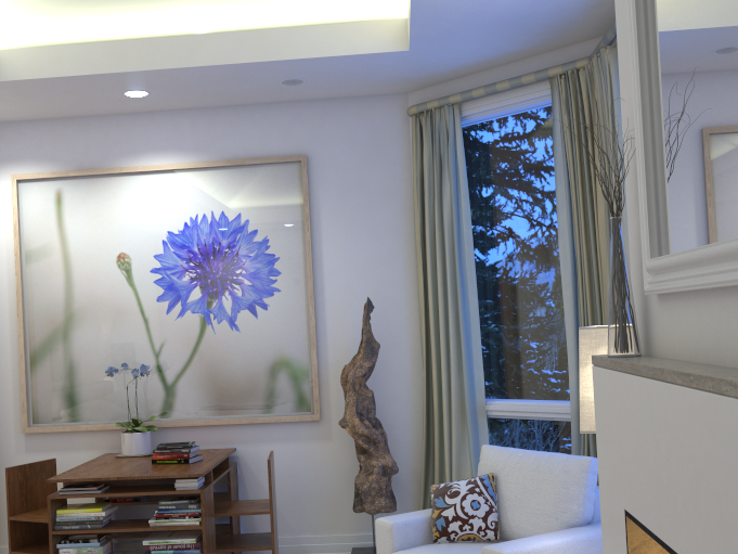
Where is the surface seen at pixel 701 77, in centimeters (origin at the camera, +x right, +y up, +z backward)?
(63, 38, -186)

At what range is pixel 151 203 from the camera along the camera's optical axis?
533cm

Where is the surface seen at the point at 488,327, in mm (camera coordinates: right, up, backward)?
(619, -266, -5029)

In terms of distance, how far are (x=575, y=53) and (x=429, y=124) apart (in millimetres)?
889

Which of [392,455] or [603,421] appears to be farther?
[392,455]

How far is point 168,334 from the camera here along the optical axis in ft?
17.4

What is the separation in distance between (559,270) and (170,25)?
7.30 feet

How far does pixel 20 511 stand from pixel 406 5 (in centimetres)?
318

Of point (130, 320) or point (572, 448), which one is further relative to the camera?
point (130, 320)

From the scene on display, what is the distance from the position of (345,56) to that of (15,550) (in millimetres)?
2968

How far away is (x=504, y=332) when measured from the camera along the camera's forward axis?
16.3 feet

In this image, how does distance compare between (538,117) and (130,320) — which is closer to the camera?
(538,117)

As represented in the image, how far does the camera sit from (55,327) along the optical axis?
532 cm

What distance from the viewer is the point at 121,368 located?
5.29 m

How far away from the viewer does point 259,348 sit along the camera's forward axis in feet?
17.3

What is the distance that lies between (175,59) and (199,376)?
5.75ft

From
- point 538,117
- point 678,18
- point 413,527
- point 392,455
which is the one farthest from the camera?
point 392,455

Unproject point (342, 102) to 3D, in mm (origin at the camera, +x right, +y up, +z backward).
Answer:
(-146, 963, -5334)

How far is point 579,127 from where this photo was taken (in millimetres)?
4506

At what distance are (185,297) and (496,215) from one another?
176cm

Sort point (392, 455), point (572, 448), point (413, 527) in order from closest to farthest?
point (413, 527), point (572, 448), point (392, 455)

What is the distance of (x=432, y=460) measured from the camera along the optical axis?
518 centimetres

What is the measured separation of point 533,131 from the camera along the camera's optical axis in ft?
15.8
